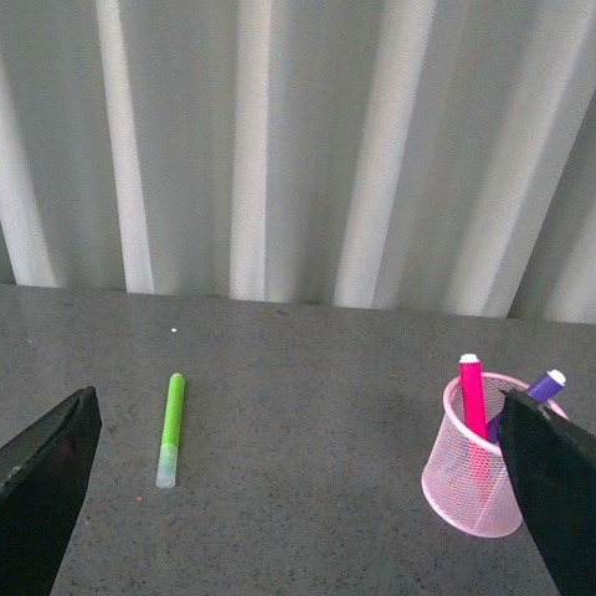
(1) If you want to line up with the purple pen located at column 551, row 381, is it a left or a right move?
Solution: right
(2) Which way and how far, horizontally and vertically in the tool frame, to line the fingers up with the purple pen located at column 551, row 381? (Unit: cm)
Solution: 20.2cm to the right; 14.8cm down
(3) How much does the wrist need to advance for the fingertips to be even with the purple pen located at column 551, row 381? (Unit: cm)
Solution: 19.2cm
